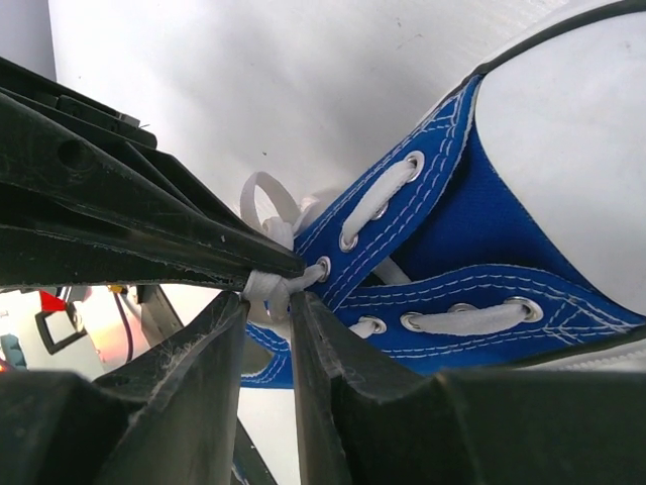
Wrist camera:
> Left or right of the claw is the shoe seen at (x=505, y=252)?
right
